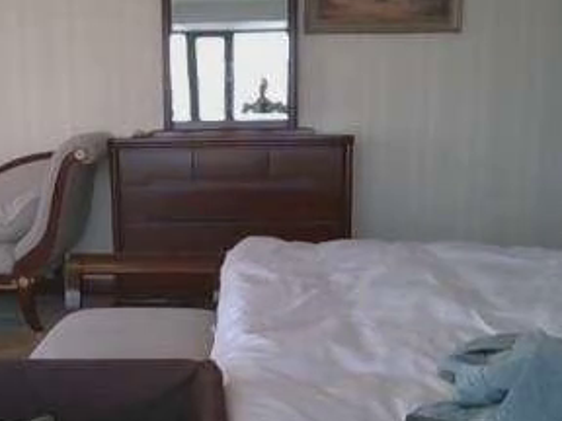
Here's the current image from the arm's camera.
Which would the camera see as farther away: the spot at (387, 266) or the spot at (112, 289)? spot at (112, 289)
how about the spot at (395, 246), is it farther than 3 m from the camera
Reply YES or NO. NO
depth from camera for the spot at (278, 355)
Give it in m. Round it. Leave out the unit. 1.2
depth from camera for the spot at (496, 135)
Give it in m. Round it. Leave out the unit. 4.2
